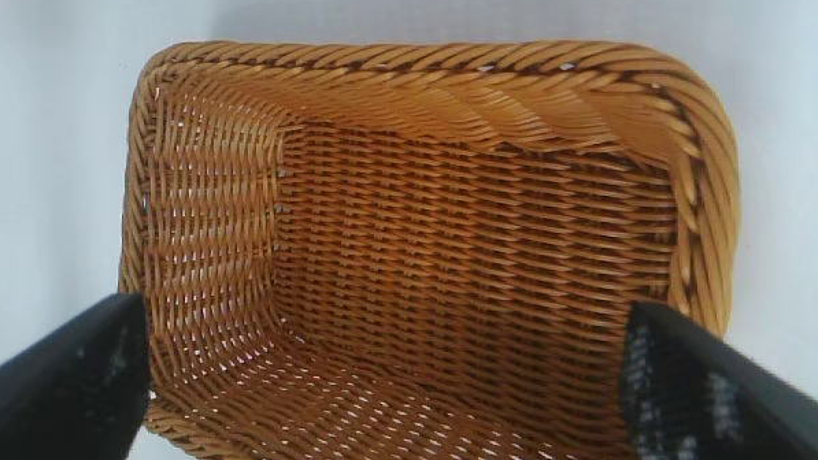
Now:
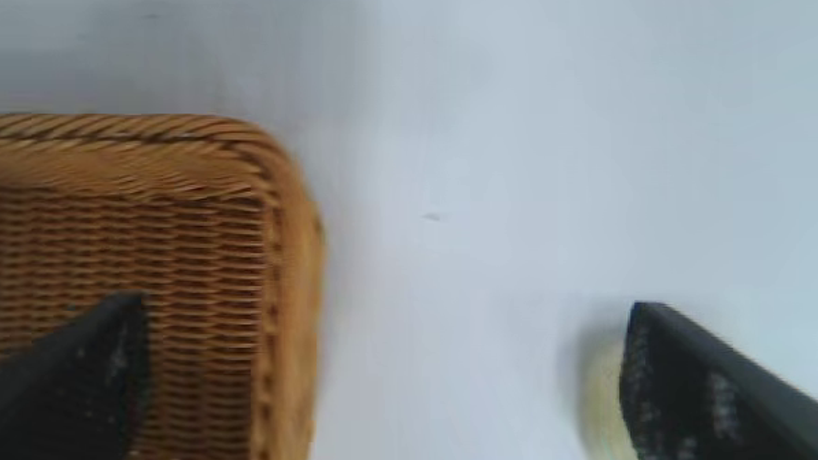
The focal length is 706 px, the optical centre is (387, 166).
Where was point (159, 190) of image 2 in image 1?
[507, 139]
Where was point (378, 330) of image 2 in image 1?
[782, 328]
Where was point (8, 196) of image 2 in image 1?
[353, 139]
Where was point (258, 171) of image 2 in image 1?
[669, 109]
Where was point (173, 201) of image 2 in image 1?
[519, 153]
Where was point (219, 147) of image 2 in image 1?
[615, 79]
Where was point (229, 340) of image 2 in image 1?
[581, 313]
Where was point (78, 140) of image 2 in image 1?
[443, 72]
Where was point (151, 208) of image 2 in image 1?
[494, 159]
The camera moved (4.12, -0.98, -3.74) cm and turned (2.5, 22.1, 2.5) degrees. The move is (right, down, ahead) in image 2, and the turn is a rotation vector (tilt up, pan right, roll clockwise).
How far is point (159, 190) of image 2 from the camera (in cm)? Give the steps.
In image 1: (507, 139)
Lens distortion: small
With the camera's turn undone = (507, 139) rotated by (-2.5, -22.1, -2.5) degrees = (231, 171)
Disparity in x = 231 − 159 = 72 px
Pixels from centre = 231 − 387 = -156 px
Depth = (focal length × move right − pixels from centre × move ahead) / disparity = (706 × 4.12 − (-156) × (-3.74)) / 72 = (2908.72 − 583.44) / 72 = 2325.28 / 72 = 32.3 cm
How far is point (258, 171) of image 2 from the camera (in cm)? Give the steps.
In image 1: (669, 109)
Lens distortion: small
With the camera's turn undone = (669, 109) rotated by (-2.5, -22.1, -2.5) degrees = (381, 138)
Disparity in x = 381 − 258 = 123 px
Pixels from centre = 381 − 387 = -6 px
Depth = (focal length × move right − pixels from centre × move ahead) / disparity = (706 × 4.12 − (-6) × (-3.74)) / 123 = (2908.72 − 22.44) / 123 = 2886.28 / 123 = 23.5 cm
